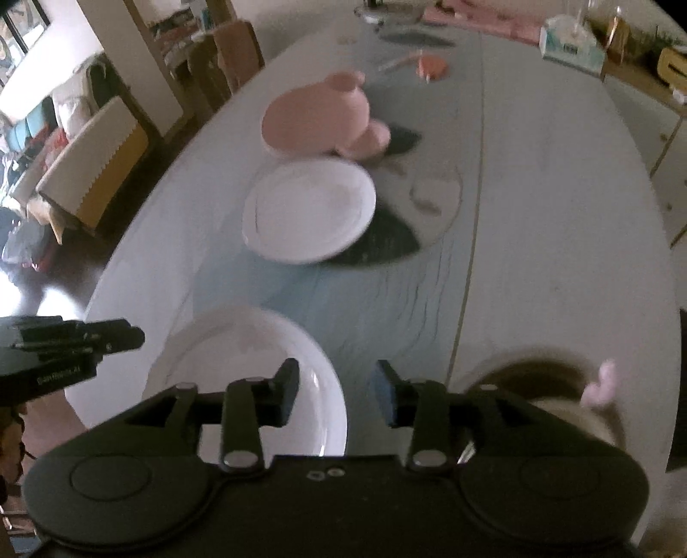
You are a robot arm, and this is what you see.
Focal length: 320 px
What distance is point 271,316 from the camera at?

10.8 in.

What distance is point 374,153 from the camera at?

13.9 in.

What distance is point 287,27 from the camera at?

36.4 in.

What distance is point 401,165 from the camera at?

14.7 in.

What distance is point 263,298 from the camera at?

12.8 in.

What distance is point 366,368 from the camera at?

10.9 in.

